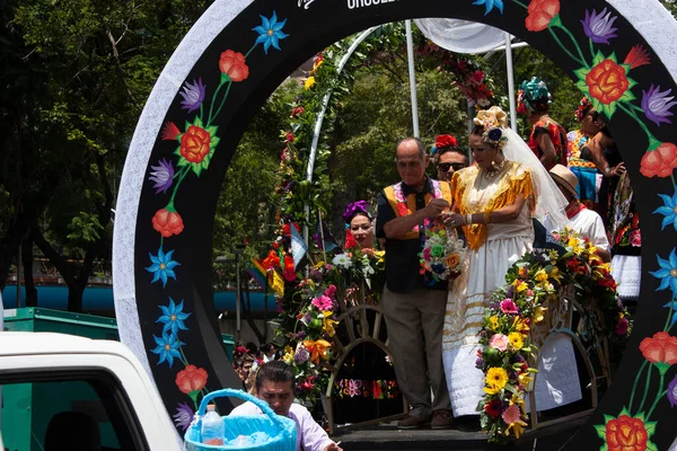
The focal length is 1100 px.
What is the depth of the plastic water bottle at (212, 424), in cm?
384.2
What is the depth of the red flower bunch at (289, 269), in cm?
702.3
